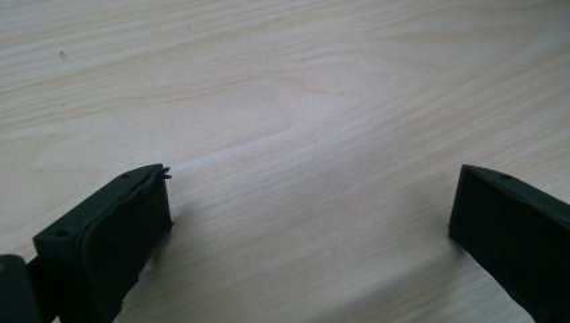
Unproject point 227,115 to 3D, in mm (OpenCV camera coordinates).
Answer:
(-23, -19, 116)

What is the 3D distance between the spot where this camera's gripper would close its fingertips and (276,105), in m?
0.033

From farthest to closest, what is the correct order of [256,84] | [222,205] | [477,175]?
[256,84], [222,205], [477,175]

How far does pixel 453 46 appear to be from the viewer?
13.2 cm

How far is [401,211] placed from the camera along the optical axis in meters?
0.100

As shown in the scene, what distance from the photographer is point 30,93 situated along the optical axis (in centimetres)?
12.1

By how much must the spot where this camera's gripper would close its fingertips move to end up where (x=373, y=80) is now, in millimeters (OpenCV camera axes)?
(28, -42, 11)

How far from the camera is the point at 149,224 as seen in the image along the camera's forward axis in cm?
7.5

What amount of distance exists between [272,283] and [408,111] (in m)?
0.083

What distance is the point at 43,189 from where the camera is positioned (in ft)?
0.338

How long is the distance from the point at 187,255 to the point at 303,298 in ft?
0.128

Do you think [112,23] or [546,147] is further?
[112,23]

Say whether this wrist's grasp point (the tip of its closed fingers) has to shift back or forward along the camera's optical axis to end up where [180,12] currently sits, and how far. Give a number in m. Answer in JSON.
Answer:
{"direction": "forward", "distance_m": 0.029}

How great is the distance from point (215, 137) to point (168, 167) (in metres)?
0.020

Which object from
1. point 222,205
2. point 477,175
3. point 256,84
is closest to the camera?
point 477,175

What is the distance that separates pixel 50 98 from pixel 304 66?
10.7 cm

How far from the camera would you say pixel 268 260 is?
9.3 centimetres

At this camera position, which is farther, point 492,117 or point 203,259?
point 492,117

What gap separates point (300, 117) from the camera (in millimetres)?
116

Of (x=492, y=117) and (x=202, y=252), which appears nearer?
(x=202, y=252)

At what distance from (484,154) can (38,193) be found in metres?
0.163

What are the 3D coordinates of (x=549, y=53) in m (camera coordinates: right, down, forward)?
(0.119, -0.049, 0.131)

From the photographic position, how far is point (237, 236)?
9.6 centimetres

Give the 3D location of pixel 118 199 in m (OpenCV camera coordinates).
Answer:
(-0.038, 0.009, 0.066)

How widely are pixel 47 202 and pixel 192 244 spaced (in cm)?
5.4

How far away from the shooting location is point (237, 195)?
10.2 cm

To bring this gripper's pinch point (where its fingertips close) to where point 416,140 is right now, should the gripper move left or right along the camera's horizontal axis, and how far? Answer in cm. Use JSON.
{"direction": "right", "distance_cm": 4.1}
